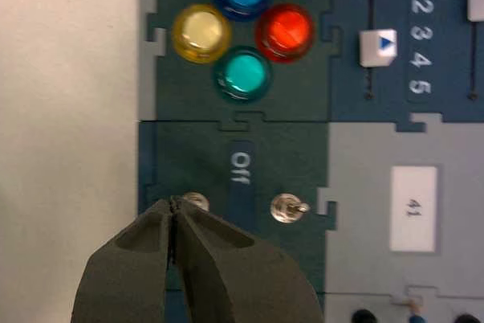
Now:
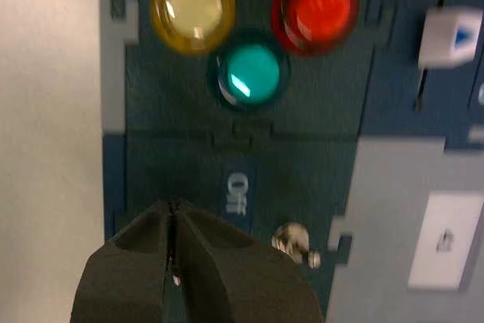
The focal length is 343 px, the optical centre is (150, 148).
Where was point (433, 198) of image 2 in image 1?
[395, 168]
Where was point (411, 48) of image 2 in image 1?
[355, 56]
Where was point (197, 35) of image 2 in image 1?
[205, 50]
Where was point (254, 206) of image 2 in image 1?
[255, 177]
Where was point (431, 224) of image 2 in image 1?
[398, 192]
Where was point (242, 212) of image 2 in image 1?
[246, 182]
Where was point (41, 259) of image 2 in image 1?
[71, 266]
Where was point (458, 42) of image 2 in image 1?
[383, 46]
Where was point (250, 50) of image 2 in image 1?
[242, 59]
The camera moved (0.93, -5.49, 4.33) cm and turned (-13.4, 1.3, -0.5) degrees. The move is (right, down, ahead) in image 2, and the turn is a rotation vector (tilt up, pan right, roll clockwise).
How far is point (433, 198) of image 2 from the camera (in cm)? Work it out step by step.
Same point in image 1: (395, 168)
Lens distortion: small
Corrected for the turn = (395, 168) rotated by (13.4, -1.3, 0.5) degrees = (387, 90)
Shift in y = 90 - 198 = -108 px
Pixels from centre = 90 - 148 = -58 px
Depth = (focal length * move down - pixels from centre * move ahead) / shift = (343 * (-5.49) - (-58) * 4.33) / (-108) = (-1883.07 - (-251.14)) / (-108) = -1631.93 / (-108) = 15.1 cm
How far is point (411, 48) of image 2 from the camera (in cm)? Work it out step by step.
Same point in image 1: (355, 56)
Lens distortion: small
Corrected for the turn = (355, 56) rotated by (13.4, -1.3, 0.5) degrees = (365, -33)
Shift in y = -33 - 48 = -81 px
Pixels from centre = -33 - 148 = -181 px
Depth = (focal length * move down - pixels from centre * move ahead) / shift = (343 * (-5.49) - (-181) * 4.33) / (-81) = (-1883.07 - (-783.73)) / (-81) = -1099.34 / (-81) = 13.6 cm
